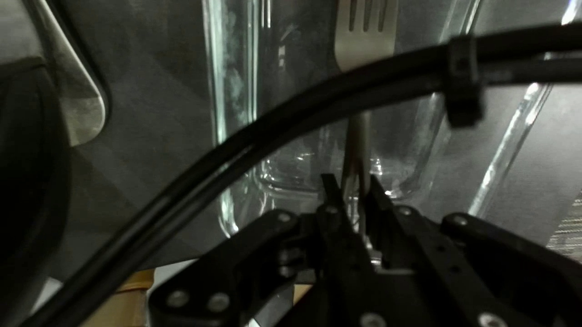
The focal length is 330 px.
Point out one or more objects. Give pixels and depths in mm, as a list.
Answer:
- metal fork [358, 131]: 154 mm

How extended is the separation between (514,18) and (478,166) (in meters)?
0.09

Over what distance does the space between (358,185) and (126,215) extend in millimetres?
202

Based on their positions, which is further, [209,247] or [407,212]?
[209,247]

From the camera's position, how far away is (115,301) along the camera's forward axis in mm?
300

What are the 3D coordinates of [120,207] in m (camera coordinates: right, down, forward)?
(-0.136, 0.035, 0.267)

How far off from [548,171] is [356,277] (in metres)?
0.18

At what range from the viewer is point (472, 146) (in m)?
0.20

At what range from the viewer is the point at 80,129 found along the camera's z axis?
0.21 metres

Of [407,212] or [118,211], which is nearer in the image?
[407,212]

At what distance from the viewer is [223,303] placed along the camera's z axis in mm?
84

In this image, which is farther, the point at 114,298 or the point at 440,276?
the point at 114,298

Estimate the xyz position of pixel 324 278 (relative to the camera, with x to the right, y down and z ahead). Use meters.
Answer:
(0.009, 0.032, 0.093)

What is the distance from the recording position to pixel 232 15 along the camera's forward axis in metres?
0.14

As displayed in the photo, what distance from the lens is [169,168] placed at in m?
0.24

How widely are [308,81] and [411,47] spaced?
5.6cm

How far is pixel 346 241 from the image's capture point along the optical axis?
0.10m

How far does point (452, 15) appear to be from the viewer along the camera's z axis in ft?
0.54
